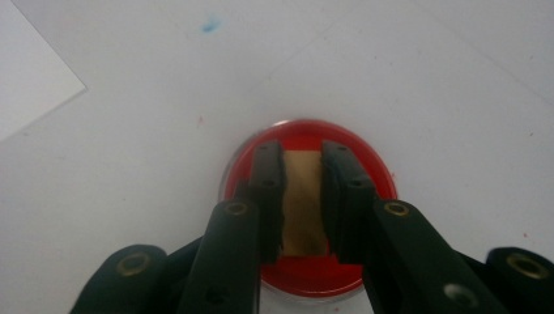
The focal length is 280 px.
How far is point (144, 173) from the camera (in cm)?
13.1
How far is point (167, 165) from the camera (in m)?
0.133
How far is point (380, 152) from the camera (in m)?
0.149
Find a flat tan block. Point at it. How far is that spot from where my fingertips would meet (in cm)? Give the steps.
Where the fingertips would meet: pixel (298, 178), depth ≈ 11.2 cm
Flat tan block: pixel (302, 202), depth ≈ 9.5 cm
Forward = object depth - fingertip depth = 9.5 - 11.2 = -1.7 cm
Right of the fingertips ≈ 0.0 cm
Down from the fingertips ≈ 0.7 cm
Total distance = √(forward² + right² + down²) = √((-1.7)² + 0.0² + 0.7²) = 1.8 cm
